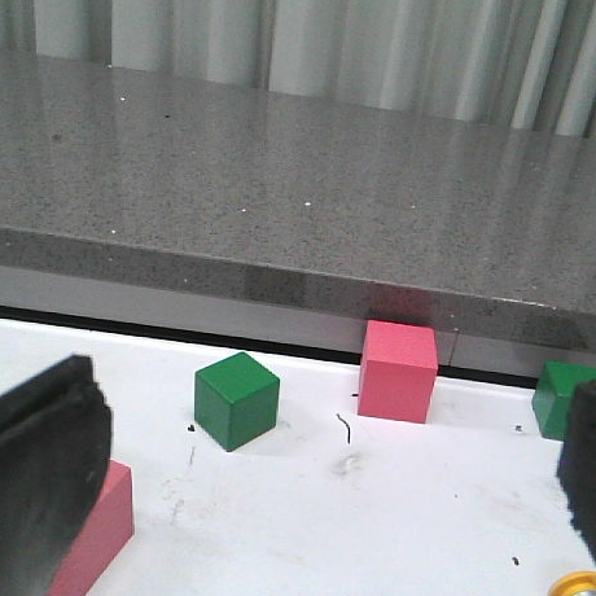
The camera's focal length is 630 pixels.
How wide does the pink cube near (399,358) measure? Roughly 0.061 meters.
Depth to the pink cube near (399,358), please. It's 0.524 meters away.
